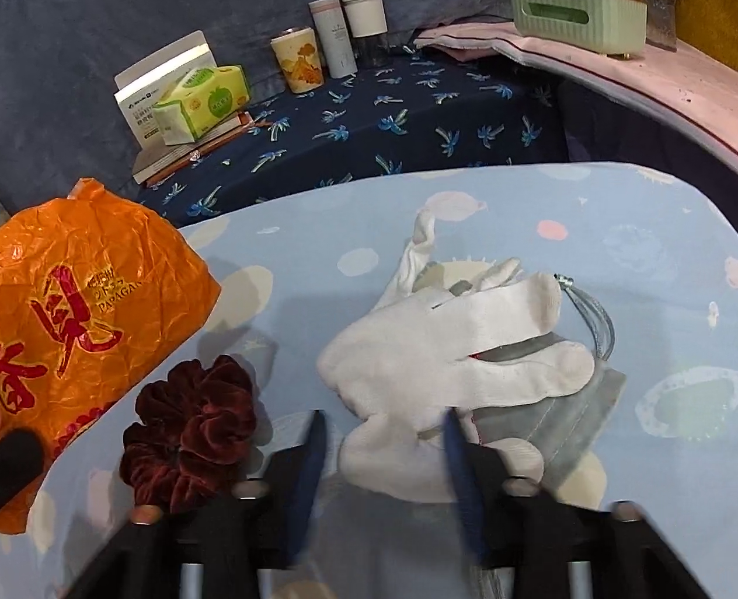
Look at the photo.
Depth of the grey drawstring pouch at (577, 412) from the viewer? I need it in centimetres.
Somewhere near 11.9 cm.

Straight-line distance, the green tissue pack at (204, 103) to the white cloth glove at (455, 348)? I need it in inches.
approx 21.9 in

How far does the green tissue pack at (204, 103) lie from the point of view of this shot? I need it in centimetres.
I'd estimate 46.8 cm.

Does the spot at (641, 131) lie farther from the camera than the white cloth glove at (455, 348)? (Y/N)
Y.

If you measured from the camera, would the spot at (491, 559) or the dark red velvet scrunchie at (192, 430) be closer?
The spot at (491, 559) is in front.

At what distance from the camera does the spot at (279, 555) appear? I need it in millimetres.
Looks like 60 mm.

